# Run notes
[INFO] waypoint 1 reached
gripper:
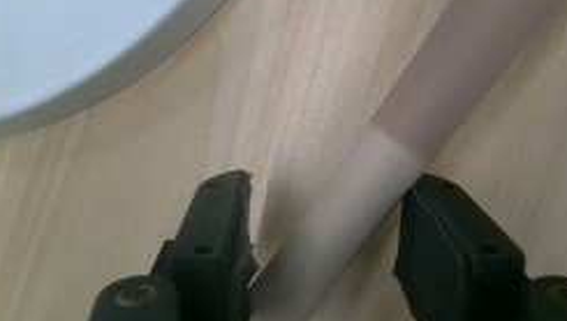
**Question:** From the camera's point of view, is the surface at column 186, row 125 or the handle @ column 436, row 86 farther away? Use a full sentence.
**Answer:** Seen from the camera, of the handle @ column 436, row 86 and the surface at column 186, row 125 the further one is the surface at column 186, row 125.

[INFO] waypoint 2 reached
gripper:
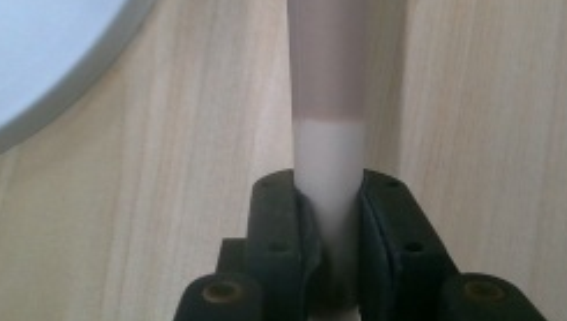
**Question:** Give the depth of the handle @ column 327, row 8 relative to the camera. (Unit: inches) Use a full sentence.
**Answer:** The handle @ column 327, row 8 has a depth from the camera of 3.2 in.

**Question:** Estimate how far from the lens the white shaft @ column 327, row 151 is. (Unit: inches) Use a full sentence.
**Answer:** The white shaft @ column 327, row 151 has a depth from the camera of 3.6 in.

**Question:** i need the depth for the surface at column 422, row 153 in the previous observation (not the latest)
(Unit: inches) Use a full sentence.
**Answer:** The depth at the surface at column 422, row 153 in the previous observation (not the latest) is 3.5 in.

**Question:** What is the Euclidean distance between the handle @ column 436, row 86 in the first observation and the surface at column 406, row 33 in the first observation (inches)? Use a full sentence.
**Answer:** A straight line from the handle @ column 436, row 86 in the first observation to the surface at column 406, row 33 in the first observation would be 1.4 in long.

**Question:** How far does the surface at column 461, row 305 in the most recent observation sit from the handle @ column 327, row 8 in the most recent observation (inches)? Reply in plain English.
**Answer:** Straight-line distance, the handle @ column 327, row 8 in the most recent observation to the surface at column 461, row 305 in the most recent observation: 1.9 in.

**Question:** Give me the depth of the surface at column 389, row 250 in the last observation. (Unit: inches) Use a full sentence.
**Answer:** Looking through the camera, the surface at column 389, row 250 in the last observation is about 3.0 in away.

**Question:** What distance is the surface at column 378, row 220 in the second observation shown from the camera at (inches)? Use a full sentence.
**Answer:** Relative to the camera, the surface at column 378, row 220 in the second observation shown sits at a depth of 3.4 in.

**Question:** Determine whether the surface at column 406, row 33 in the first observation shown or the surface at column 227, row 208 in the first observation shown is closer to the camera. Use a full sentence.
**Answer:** Between the surface at column 406, row 33 in the first observation shown and the surface at column 227, row 208 in the first observation shown, the one that comes first in depth is the surface at column 227, row 208 in the first observation shown.

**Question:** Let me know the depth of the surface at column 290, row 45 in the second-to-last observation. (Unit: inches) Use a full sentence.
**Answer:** The photo places the surface at column 290, row 45 in the second-to-last observation at a depth of 4.9 in.

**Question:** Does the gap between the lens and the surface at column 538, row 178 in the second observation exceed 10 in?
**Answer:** No

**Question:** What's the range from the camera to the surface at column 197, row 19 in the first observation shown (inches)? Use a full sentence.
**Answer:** The depth at the surface at column 197, row 19 in the first observation shown is 4.9 in.

